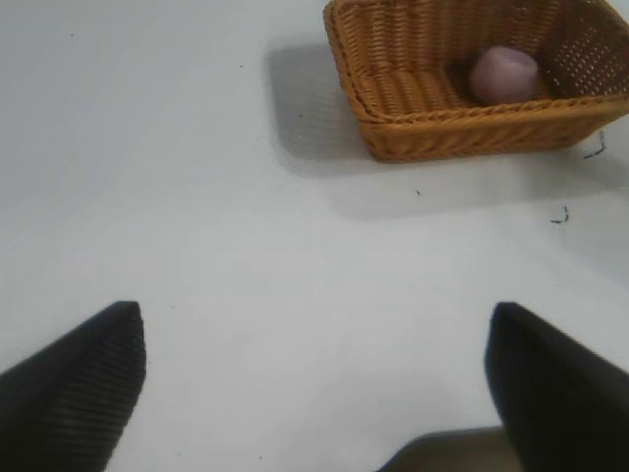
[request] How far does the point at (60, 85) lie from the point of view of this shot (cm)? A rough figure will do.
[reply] 49 centimetres
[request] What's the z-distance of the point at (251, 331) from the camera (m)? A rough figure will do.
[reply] 0.35 metres
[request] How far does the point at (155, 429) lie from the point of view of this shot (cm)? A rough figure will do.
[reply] 31 centimetres
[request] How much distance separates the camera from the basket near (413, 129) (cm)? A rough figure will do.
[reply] 37 centimetres
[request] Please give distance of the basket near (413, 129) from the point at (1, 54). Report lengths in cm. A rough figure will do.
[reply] 42 centimetres
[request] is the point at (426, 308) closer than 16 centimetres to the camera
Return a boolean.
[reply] false
